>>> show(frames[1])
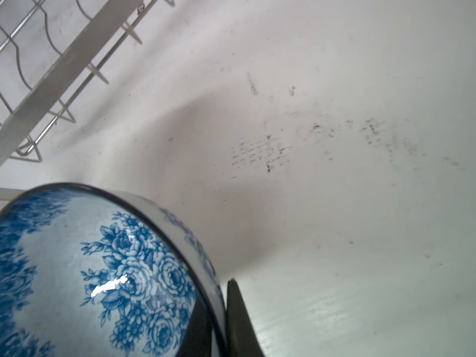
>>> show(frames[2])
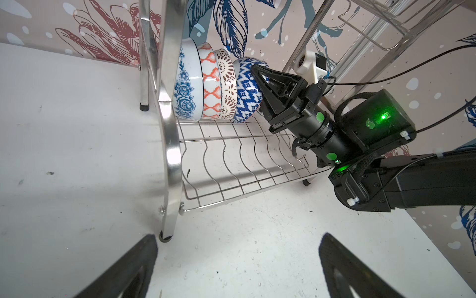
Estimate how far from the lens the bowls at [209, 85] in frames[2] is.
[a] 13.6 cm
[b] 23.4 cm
[b] 23.4 cm

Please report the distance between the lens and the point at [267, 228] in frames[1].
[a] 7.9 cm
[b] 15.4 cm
[b] 15.4 cm

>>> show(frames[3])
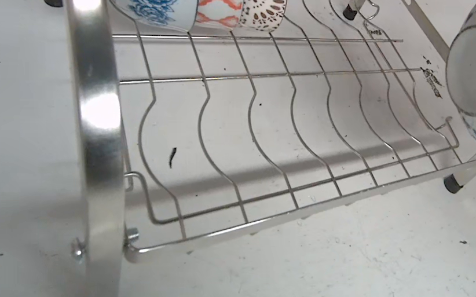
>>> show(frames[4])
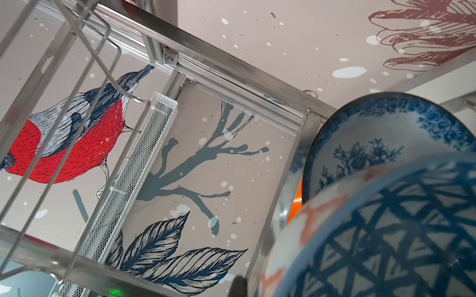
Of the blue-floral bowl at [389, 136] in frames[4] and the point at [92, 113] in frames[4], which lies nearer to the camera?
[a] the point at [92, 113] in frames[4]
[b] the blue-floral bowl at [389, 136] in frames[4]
[b] the blue-floral bowl at [389, 136] in frames[4]

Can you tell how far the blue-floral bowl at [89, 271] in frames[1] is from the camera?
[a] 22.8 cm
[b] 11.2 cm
[b] 11.2 cm

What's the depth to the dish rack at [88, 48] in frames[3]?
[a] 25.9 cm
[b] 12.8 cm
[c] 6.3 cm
[b] 12.8 cm

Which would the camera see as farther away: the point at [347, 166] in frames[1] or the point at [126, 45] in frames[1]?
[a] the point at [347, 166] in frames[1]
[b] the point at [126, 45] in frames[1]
[b] the point at [126, 45] in frames[1]

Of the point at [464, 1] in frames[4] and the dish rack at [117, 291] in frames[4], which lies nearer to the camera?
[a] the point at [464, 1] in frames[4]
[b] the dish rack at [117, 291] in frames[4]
[b] the dish rack at [117, 291] in frames[4]

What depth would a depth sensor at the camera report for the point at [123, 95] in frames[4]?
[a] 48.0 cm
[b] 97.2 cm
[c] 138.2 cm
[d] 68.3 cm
[d] 68.3 cm

